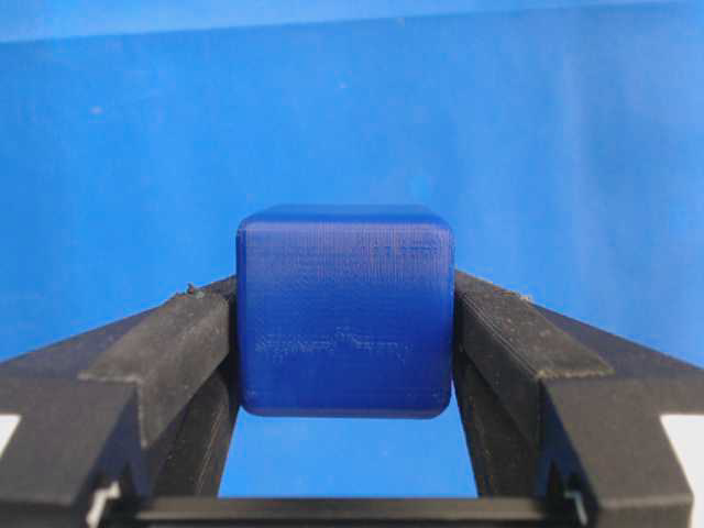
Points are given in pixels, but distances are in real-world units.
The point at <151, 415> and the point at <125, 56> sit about 0.314 metres from each other.
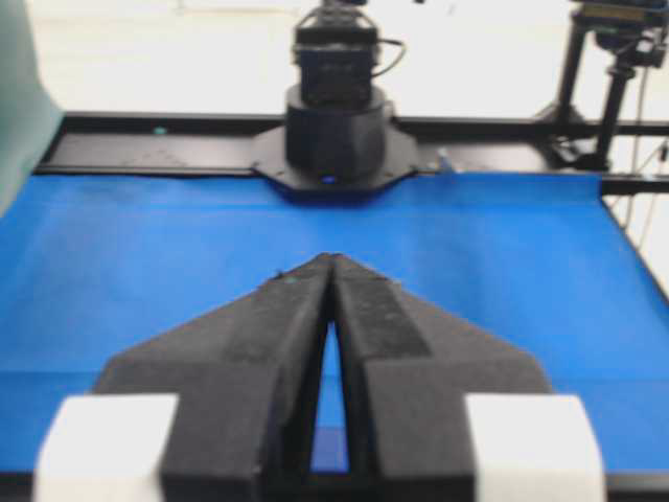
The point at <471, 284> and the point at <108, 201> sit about 0.407 metres from each other.
